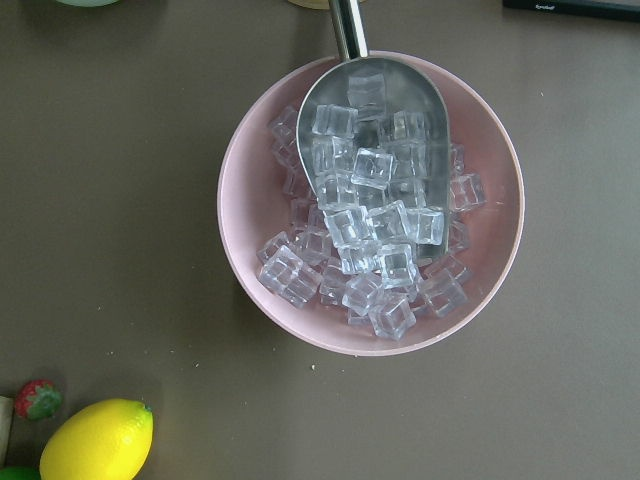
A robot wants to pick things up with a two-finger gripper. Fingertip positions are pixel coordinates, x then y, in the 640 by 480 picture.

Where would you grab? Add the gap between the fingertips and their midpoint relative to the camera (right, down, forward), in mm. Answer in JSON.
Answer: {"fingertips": [[34, 367], [59, 426]], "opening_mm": 54, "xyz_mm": [-230, 133, 387]}

